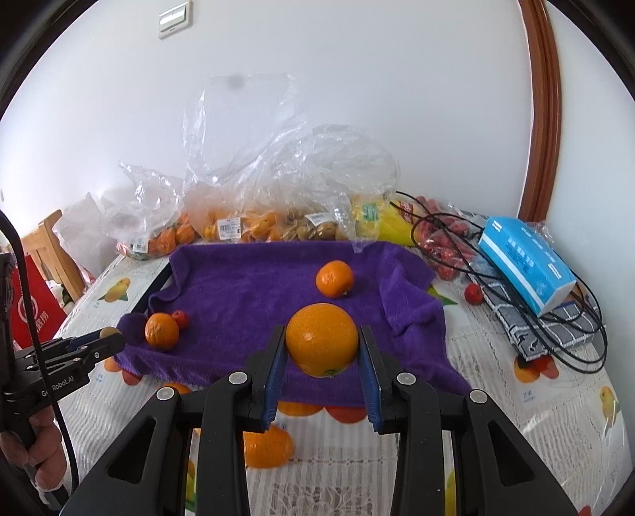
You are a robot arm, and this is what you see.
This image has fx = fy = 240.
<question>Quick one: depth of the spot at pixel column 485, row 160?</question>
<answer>around 16 in</answer>
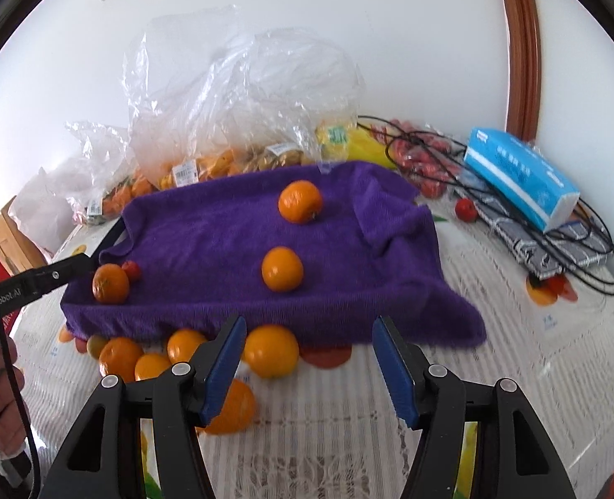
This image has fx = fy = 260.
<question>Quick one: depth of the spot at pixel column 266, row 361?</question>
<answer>around 5 in</answer>
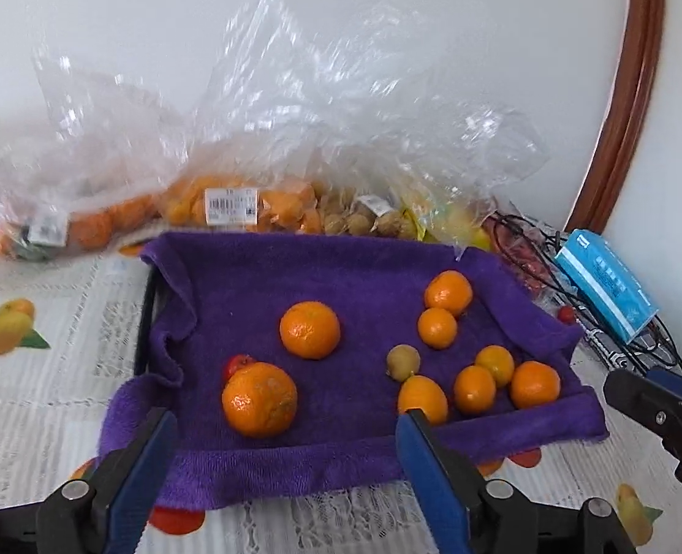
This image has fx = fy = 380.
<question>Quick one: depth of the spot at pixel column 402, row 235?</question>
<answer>around 17 in</answer>
